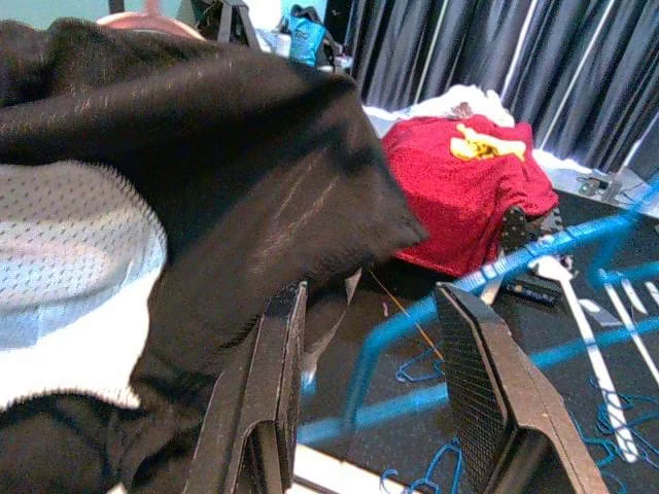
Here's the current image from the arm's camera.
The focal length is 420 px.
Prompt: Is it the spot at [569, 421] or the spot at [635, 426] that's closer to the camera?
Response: The spot at [569, 421]

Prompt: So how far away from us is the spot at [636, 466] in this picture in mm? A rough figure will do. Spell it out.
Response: Nine hundred sixteen millimetres

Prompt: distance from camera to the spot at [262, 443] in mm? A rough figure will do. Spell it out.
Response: Sixty-eight millimetres

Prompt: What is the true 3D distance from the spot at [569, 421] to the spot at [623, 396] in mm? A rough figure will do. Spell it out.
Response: One thousand three hundred twenty-two millimetres

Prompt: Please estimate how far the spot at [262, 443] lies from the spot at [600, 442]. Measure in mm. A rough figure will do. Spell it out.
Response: One thousand one hundred eighty-three millimetres

